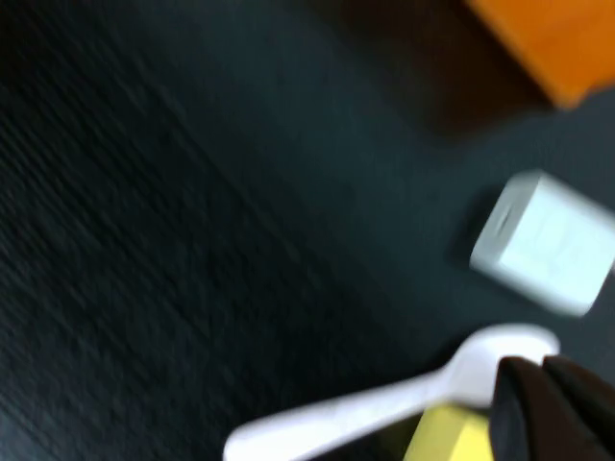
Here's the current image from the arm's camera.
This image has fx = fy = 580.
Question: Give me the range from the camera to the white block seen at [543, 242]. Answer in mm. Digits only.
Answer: 267

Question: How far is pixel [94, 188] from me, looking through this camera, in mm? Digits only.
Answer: 247

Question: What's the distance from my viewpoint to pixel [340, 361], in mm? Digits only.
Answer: 270

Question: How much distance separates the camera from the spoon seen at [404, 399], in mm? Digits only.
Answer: 270

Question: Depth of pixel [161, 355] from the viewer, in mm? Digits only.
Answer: 251

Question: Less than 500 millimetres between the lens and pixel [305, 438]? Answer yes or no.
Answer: Yes

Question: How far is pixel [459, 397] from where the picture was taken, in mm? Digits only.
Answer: 276

